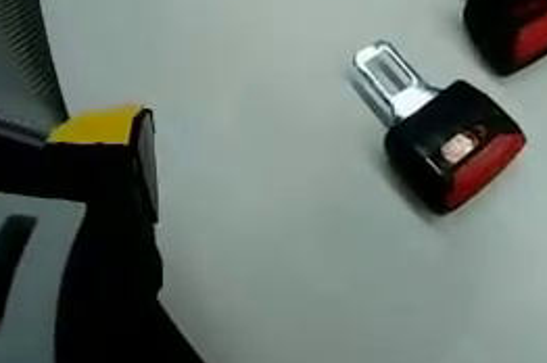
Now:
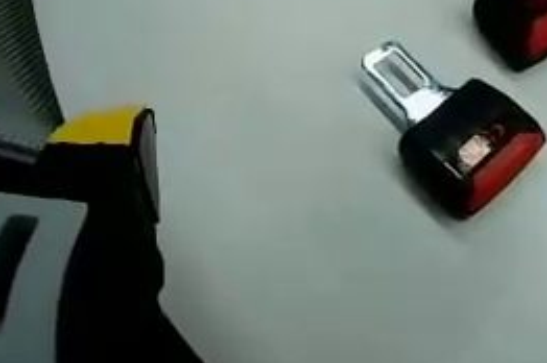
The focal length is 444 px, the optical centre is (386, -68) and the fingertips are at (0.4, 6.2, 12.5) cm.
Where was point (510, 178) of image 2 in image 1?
[490, 177]
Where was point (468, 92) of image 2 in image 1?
[453, 93]
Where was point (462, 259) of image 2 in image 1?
[443, 256]
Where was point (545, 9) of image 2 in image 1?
[532, 18]
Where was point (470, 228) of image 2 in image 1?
[451, 224]
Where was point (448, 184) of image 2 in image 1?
[430, 180]
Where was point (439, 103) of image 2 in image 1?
[425, 102]
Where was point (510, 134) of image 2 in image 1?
[491, 135]
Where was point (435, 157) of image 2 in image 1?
[418, 153]
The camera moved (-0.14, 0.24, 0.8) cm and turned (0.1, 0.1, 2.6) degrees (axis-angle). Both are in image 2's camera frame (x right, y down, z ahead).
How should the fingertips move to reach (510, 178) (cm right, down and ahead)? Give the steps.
In image 1: (490, 177)
Lens distortion: significant, but it mostly cancels in the depth
Without the rotation = (490, 177) rotated by (-0.1, -0.1, -2.6) degrees = (500, 173)
Shift in x = 500 - 510 = -10 px
Pixels from centre = 500 - 386 = 114 px
Depth = (focal length * move right - pixels from centre * move ahead) / shift = (444 * (-0.14) - 114 * 0.8) / (-10) = (-62.16 - 91.2) / (-10) = -153.36 / (-10) = 15.3 cm
Right of the camera: about 4.9 cm
Down from the camera: about 9.8 cm
Offset = (right, down, depth) - fingertips = (4.9, 9.8, 15.3) - (0.4, 6.2, 12.5) = (4.5, 3.6, 2.8) cm
Between the fingers? no
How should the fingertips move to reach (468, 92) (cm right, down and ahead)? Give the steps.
In image 1: (453, 93)
Lens distortion: small
Without the rotation = (453, 93) rotated by (-0.1, -0.1, -2.6) degrees = (460, 91)
Shift in x = 460 - 468 = -8 px, too small to triangulate
Depth: about 18.1 cm
Right of the camera: about 3.5 cm
Down from the camera: about 6.9 cm
Offset = (right, down, depth) - fingertips = (3.5, 6.9, 18.1) - (0.4, 6.2, 12.5) = (3.1, 0.7, 5.6) cm
Between the fingers? no
